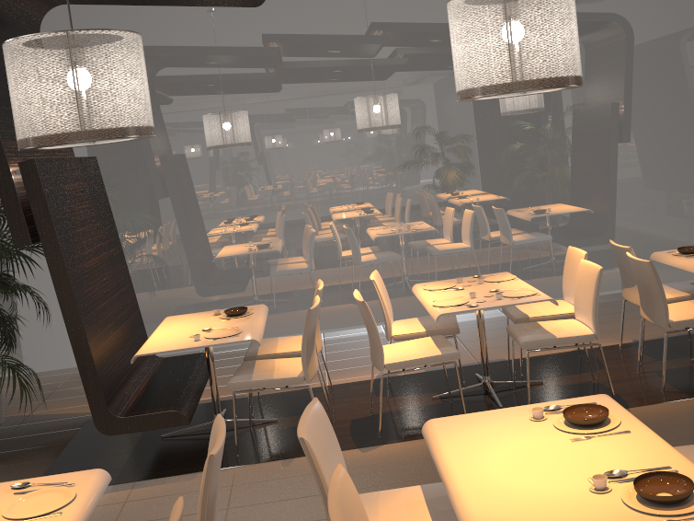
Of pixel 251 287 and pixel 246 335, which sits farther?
pixel 251 287

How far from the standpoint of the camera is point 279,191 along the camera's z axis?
7.77 metres

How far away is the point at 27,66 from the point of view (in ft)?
11.8

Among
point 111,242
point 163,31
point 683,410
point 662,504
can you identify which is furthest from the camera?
point 163,31

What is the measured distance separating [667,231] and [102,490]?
21.4 feet

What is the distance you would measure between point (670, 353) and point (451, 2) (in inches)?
139

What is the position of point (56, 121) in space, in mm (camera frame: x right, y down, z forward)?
(-1285, -618, 3618)

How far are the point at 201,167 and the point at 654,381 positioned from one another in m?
4.44

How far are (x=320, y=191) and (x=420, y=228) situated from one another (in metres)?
1.04

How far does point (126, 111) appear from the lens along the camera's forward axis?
3732mm

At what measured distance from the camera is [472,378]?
6.11m

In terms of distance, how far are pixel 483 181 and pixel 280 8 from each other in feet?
8.35

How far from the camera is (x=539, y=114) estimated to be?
25.6 ft

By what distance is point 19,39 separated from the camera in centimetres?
360

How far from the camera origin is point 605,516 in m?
2.30

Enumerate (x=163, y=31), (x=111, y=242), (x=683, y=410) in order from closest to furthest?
1. (x=683, y=410)
2. (x=111, y=242)
3. (x=163, y=31)

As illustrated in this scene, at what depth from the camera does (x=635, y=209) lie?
798 centimetres

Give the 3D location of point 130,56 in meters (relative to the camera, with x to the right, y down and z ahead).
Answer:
(-1.01, -0.94, 3.75)

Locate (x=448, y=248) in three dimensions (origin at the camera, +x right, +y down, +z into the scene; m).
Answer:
(0.99, -0.11, 7.94)

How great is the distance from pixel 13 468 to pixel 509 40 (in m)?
4.18

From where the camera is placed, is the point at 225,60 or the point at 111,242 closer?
the point at 111,242

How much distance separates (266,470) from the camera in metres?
4.90

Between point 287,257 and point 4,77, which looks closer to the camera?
point 4,77
